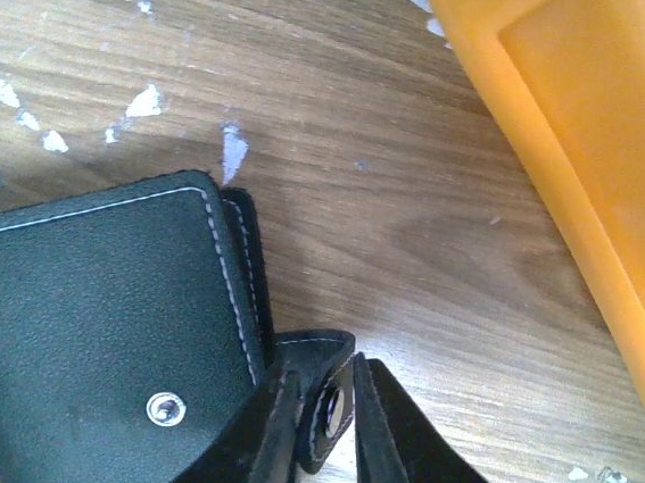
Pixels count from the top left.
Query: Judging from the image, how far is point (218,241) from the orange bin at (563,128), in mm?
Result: 70 millimetres.
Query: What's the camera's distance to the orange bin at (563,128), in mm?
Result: 78 millimetres.
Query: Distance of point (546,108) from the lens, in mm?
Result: 78 millimetres.
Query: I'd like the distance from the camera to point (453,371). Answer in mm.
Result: 128 millimetres.
